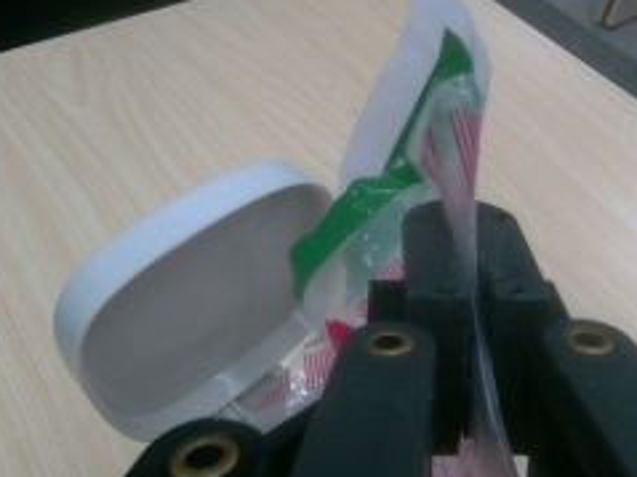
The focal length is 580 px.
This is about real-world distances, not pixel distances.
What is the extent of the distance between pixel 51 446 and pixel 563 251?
0.942 feet

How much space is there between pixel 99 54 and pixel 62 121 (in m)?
0.072

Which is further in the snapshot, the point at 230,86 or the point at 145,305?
the point at 230,86

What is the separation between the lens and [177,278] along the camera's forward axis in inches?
5.29

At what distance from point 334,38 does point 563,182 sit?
218 mm

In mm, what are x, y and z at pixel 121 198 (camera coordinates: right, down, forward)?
(-116, -25, 363)

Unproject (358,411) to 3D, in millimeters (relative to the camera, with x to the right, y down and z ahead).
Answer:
(4, 17, 59)

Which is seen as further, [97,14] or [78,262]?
[97,14]

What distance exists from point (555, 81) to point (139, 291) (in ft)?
1.353

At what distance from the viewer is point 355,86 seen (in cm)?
43.0

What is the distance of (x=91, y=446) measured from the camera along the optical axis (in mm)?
278

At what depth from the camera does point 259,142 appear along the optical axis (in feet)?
1.295

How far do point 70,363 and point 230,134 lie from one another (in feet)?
0.931

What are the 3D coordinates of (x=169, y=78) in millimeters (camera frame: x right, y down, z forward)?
(-106, -116, 432)

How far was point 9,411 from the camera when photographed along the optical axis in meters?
0.289

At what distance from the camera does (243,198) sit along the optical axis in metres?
0.132

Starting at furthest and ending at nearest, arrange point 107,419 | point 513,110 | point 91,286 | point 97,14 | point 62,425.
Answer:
point 97,14
point 513,110
point 62,425
point 107,419
point 91,286

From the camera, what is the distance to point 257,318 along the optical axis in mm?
175

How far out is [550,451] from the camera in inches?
2.64

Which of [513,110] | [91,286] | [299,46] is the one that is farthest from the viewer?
[299,46]

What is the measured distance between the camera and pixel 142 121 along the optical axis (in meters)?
0.405

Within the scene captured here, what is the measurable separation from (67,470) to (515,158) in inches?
12.33

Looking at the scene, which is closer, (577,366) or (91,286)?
(577,366)
